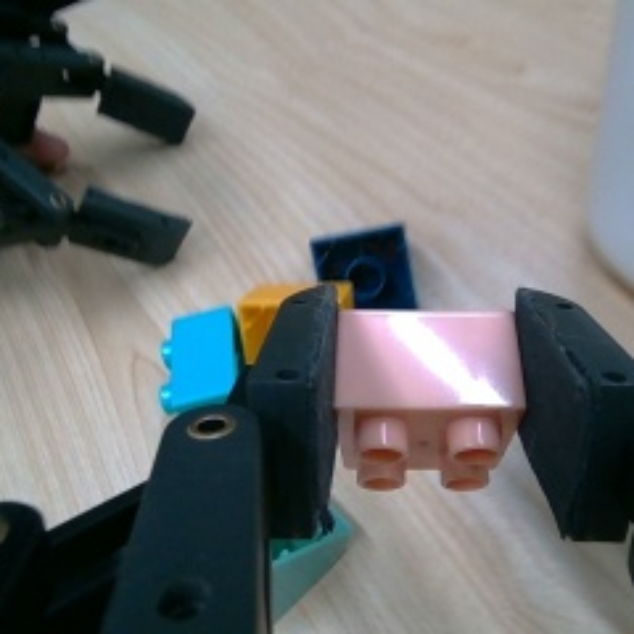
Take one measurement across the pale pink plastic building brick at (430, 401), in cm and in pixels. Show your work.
Actual size ≈ 2.9 cm
Endpoints: (430, 313), (430, 468)
Apparent size = 468 − 313 = 155 px
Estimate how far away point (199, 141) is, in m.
0.285
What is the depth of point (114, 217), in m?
0.207
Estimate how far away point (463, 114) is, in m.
0.268
